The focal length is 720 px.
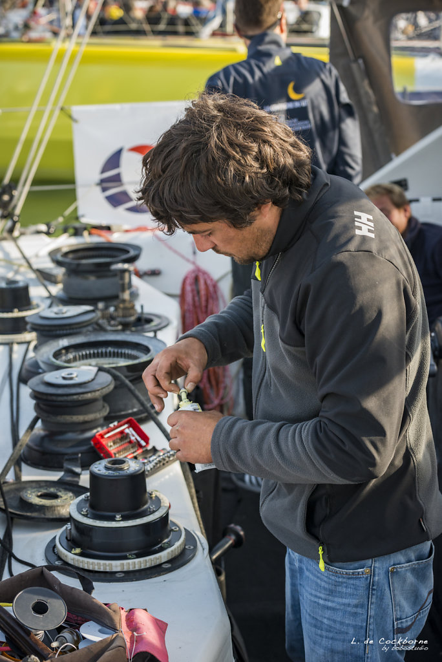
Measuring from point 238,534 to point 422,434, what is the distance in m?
0.56

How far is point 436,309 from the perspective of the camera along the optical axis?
126 inches

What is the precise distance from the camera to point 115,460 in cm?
133

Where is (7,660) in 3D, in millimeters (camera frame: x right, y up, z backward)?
(-255, -393, -855)

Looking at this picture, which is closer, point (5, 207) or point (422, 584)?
point (422, 584)

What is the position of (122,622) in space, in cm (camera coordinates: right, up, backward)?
(-14, -40, -99)

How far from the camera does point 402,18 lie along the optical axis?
5.78m

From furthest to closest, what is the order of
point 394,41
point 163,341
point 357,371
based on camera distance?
point 394,41, point 163,341, point 357,371

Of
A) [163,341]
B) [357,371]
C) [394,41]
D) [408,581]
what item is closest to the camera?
[357,371]

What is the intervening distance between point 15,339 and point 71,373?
86 cm

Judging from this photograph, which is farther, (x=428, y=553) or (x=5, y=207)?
(x=5, y=207)

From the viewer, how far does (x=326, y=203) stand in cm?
105

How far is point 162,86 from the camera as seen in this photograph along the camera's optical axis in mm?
7309

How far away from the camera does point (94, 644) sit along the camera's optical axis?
34.4 inches

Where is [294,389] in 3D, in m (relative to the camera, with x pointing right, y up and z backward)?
(0.12, -0.09, -1.13)

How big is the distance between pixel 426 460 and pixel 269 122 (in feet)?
1.94

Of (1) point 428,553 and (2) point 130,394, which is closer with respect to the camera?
(1) point 428,553

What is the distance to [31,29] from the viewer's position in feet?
25.8

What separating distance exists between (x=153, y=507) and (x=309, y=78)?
6.78ft

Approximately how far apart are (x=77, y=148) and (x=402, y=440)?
175 inches

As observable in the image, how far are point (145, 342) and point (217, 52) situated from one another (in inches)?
236

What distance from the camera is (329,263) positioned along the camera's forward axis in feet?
3.13

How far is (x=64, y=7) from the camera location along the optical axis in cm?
628
